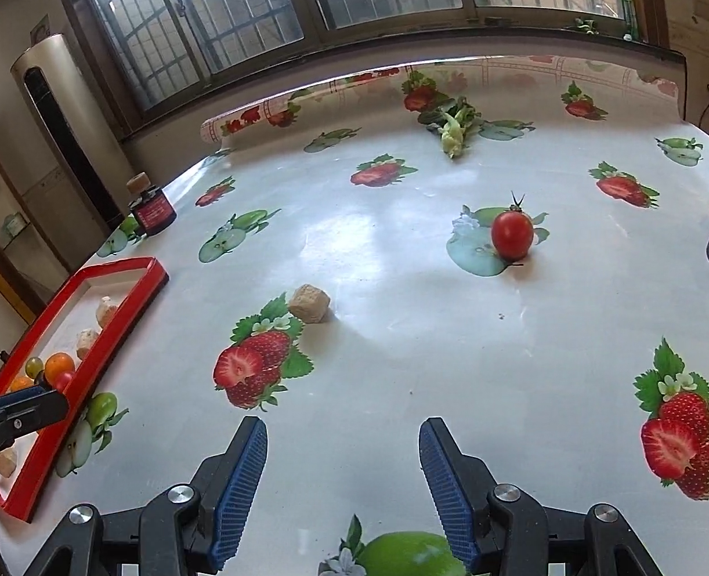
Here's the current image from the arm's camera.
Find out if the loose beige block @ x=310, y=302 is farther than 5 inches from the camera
yes
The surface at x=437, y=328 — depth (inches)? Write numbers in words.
eight inches
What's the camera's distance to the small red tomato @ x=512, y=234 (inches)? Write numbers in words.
nine inches
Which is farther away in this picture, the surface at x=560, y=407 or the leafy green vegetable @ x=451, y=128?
the leafy green vegetable @ x=451, y=128
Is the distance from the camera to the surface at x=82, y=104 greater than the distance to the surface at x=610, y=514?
yes
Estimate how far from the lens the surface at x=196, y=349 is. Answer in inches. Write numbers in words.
ten inches
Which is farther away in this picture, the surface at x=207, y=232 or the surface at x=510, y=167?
the surface at x=207, y=232
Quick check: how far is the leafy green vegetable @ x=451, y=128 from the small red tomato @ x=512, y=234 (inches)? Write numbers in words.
nine inches
